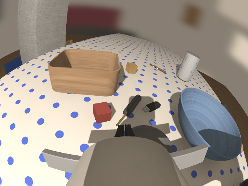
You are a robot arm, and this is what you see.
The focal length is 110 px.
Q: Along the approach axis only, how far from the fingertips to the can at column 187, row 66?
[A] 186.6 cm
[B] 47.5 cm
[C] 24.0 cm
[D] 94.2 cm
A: C
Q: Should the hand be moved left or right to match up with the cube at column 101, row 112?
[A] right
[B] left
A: B
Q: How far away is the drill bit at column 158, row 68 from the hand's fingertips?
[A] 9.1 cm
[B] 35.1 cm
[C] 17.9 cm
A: B
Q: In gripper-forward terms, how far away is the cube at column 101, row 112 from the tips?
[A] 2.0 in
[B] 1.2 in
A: B
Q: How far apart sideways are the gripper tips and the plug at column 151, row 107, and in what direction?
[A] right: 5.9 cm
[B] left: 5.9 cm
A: A
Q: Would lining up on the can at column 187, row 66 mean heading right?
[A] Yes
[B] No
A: A
